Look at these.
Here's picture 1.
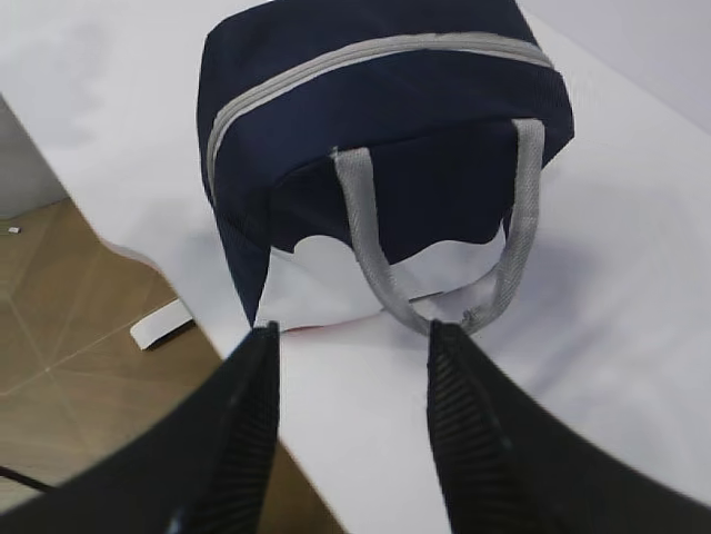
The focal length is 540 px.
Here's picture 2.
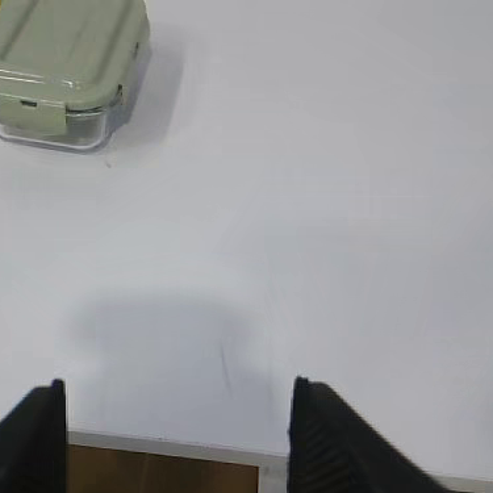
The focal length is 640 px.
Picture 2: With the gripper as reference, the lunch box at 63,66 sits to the left.
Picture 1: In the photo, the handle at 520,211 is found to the right of the gripper.
